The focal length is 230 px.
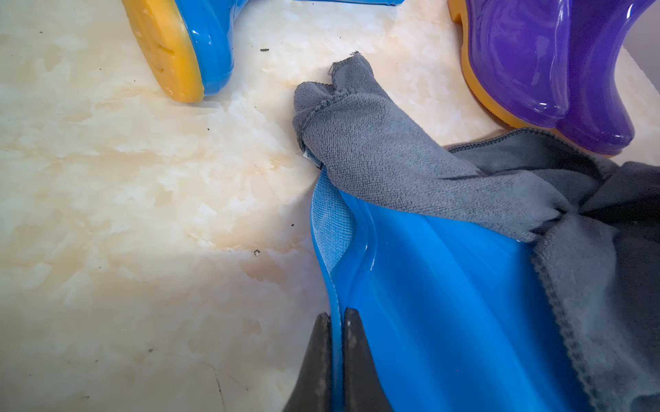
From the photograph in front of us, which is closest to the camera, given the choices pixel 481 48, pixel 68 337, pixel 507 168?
pixel 68 337

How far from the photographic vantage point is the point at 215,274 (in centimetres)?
13.4

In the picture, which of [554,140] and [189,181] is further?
[554,140]

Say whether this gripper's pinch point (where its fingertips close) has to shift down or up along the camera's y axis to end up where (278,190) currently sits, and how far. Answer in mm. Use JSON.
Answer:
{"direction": "up", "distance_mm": 56}

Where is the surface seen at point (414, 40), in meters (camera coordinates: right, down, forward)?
(0.097, -0.173, 0.270)

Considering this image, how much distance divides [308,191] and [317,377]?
115mm

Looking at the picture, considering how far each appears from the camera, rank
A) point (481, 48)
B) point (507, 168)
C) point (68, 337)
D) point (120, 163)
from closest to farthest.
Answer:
1. point (68, 337)
2. point (120, 163)
3. point (507, 168)
4. point (481, 48)

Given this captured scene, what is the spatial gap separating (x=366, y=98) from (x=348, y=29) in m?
0.14

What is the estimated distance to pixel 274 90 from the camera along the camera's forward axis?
7.51 inches

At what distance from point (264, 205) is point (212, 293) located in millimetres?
57

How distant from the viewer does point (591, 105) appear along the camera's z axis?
231 millimetres

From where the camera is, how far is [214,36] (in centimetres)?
12.6

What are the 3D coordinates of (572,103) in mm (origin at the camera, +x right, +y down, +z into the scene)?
(247, -91, 236)

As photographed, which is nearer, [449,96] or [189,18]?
[189,18]

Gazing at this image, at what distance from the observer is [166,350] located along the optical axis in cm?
11.7

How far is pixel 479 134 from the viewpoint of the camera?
0.778ft

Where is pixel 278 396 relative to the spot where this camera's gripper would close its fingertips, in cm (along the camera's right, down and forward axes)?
(-2.9, 4.8, 2.7)

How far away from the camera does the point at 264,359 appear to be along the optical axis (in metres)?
0.13

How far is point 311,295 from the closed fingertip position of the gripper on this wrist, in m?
0.05

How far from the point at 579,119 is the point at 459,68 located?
0.418ft

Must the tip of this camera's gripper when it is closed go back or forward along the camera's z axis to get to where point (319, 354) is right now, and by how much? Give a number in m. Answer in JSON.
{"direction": "back", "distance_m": 0.023}

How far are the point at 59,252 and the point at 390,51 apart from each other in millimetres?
301

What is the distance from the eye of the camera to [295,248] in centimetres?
15.1

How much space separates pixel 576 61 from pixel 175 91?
36.6 cm

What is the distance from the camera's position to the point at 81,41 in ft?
0.54

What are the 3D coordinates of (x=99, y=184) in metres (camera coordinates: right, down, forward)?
(-0.138, -0.008, 0.136)
